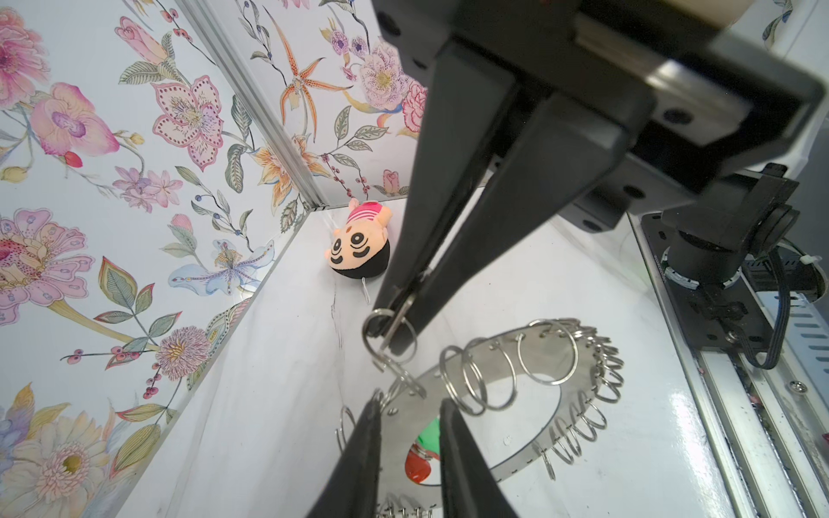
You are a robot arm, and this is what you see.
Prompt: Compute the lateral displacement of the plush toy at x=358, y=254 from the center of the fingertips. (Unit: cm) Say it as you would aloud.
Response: left: eight centimetres

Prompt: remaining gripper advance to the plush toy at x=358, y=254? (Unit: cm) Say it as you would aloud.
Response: thirty-eight centimetres

